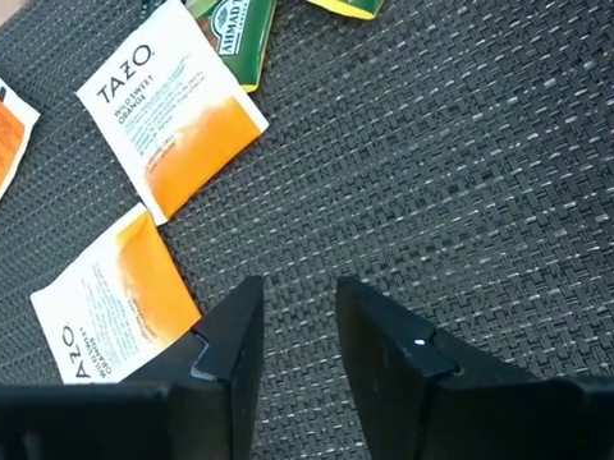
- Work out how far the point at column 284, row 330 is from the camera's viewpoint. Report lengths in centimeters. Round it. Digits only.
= 15
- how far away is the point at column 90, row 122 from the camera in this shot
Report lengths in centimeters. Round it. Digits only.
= 20
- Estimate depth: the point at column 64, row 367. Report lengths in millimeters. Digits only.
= 185
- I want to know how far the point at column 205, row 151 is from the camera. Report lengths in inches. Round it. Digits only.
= 7
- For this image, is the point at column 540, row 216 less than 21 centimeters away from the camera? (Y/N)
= Y
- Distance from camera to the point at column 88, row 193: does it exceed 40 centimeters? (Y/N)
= N
